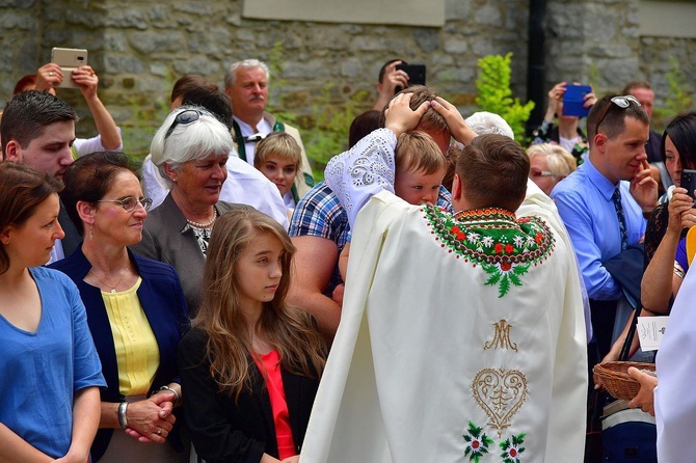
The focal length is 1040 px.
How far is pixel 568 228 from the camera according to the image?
5.19 metres

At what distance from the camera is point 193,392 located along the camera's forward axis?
3607 mm

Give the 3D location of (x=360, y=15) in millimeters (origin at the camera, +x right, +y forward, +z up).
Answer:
(130, 10359, 2166)

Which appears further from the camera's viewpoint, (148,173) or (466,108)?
(466,108)

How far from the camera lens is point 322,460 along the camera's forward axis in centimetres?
329

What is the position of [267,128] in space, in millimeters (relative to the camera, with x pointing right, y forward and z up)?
(-573, 7367, 735)

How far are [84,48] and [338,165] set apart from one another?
581cm

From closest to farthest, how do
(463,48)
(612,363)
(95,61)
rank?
(612,363), (95,61), (463,48)

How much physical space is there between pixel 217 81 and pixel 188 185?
18.1 feet

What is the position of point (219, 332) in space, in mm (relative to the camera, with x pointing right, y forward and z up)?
(-453, 3660, -358)

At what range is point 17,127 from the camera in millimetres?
4277

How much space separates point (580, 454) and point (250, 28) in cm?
704

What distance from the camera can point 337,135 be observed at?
10.3 metres

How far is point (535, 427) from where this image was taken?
11.1ft

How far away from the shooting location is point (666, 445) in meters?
2.85

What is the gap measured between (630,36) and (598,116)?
6107mm

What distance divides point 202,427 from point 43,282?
0.73 metres

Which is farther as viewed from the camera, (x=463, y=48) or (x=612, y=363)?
(x=463, y=48)

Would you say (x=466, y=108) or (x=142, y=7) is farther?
(x=466, y=108)

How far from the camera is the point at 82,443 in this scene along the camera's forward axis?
333 cm

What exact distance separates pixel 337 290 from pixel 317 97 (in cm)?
651

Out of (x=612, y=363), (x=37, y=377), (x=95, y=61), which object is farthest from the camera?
(x=95, y=61)

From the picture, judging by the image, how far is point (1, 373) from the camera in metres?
3.20
